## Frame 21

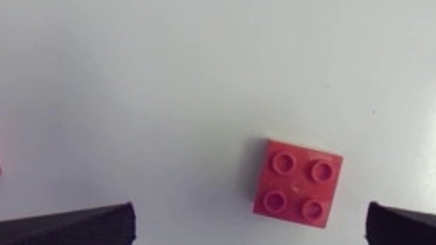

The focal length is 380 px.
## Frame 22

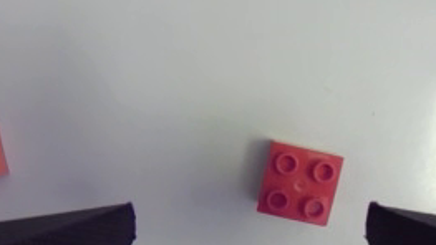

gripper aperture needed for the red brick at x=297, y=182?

1.2 inches

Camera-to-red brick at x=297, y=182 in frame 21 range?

6.0 inches

